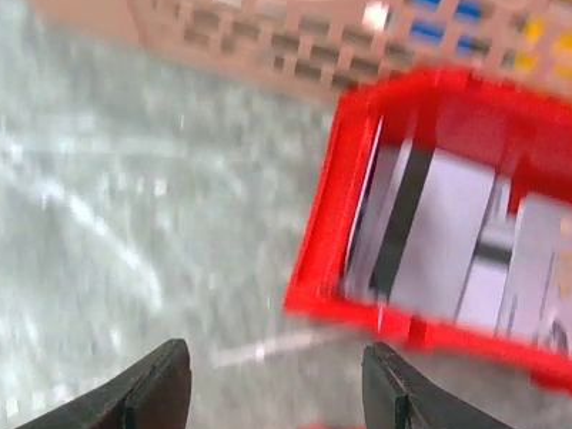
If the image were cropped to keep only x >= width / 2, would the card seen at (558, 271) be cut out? No.
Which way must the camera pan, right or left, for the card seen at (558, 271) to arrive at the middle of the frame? Right.
